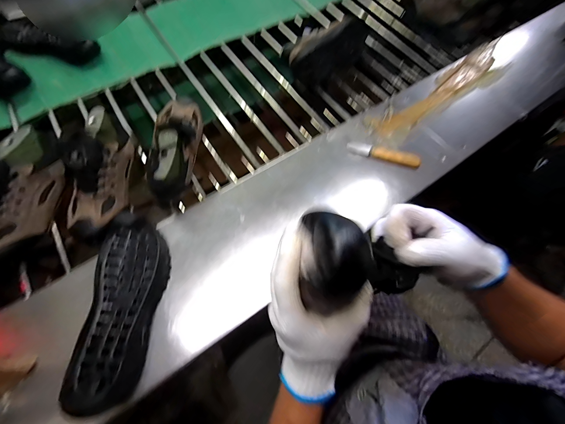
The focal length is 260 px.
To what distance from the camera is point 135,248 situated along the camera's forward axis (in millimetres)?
453

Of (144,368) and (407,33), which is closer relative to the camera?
(144,368)

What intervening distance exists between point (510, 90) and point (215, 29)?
33.83 inches

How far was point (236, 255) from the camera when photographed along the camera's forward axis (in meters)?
0.474

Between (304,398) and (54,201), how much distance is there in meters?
0.554

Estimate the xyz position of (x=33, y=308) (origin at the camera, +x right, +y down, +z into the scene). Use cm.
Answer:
(-45.4, 17.5, 46.7)

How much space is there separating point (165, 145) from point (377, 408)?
50.5 centimetres

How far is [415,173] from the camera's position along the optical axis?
583 mm

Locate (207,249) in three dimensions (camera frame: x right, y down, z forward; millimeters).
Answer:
(-138, 69, 473)

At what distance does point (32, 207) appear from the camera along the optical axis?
1.508 feet

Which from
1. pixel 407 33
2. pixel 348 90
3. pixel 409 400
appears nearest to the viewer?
pixel 409 400

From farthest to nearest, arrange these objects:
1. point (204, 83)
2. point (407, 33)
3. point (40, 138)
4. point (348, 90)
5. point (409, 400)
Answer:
point (204, 83)
point (407, 33)
point (348, 90)
point (40, 138)
point (409, 400)

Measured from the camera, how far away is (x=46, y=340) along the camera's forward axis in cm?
45.2

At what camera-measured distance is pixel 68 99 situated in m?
0.646

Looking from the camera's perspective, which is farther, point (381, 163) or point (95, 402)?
point (381, 163)

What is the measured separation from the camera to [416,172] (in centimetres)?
58.3

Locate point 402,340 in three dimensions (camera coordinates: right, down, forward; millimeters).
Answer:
(237, 254, 505)

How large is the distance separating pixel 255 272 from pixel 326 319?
0.225 metres

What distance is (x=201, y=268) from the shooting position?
0.460 meters

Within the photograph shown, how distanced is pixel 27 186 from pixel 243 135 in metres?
0.727

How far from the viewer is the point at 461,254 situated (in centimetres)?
27.7

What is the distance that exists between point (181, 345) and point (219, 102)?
927 millimetres

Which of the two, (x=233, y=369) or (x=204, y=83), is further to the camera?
(x=204, y=83)
